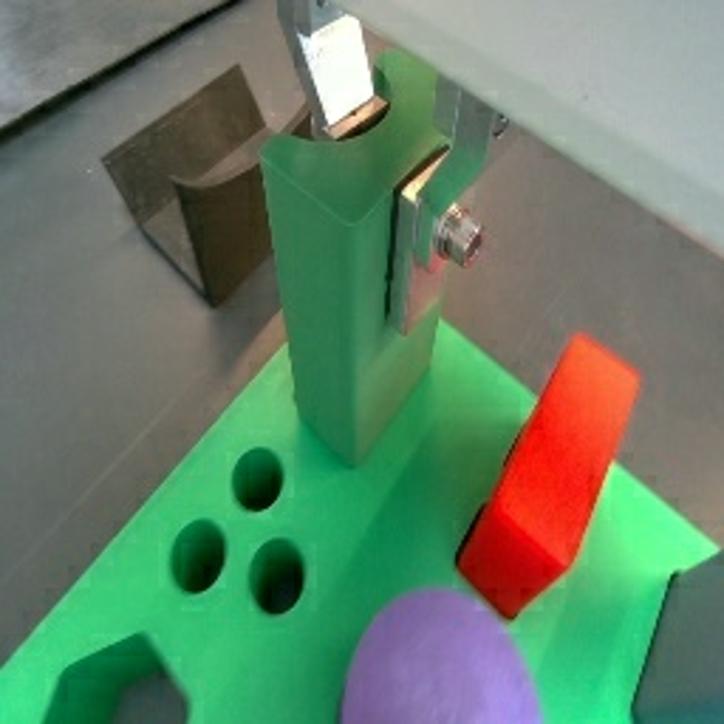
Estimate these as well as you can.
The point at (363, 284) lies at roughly 0.126 m from the camera.
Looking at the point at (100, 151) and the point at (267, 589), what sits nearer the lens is the point at (267, 589).
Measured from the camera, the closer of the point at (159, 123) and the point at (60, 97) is the point at (159, 123).
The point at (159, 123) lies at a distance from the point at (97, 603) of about 0.250 m.
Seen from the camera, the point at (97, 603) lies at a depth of 0.163 m.
